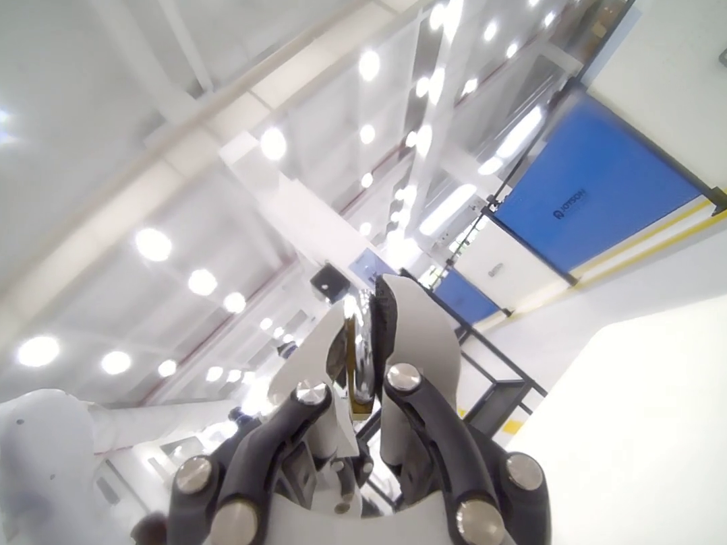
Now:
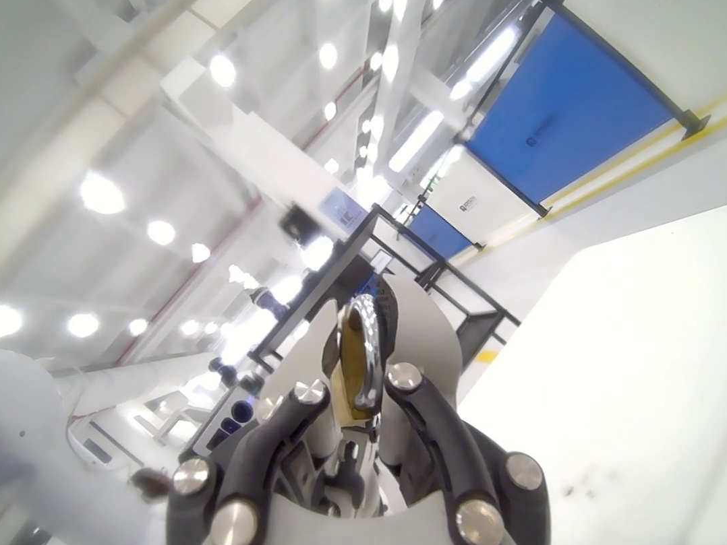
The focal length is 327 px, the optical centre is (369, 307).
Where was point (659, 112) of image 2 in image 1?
[687, 189]
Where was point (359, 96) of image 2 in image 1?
[395, 168]
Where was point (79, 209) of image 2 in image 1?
[130, 254]
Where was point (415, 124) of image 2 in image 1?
[445, 194]
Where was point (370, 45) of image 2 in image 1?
[407, 125]
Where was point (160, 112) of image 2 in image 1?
[215, 176]
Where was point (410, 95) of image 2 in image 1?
[441, 168]
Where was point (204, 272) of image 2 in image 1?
[236, 320]
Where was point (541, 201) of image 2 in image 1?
[571, 270]
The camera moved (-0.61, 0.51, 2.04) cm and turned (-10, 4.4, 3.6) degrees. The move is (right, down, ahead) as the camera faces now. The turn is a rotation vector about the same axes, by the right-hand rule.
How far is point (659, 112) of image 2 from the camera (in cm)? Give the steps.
In image 1: (687, 189)
Lens distortion: too large to triangulate
Depth by eye ≈ 184.0 cm
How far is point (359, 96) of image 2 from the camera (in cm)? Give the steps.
In image 1: (395, 168)
Lens distortion: small
With the camera's turn undone = (395, 168) rotated by (10, -4.4, -3.6) degrees = (360, 94)
Shift in y = 94 − 96 = -2 px, too small to triangulate
Depth by eye ≈ 460.9 cm
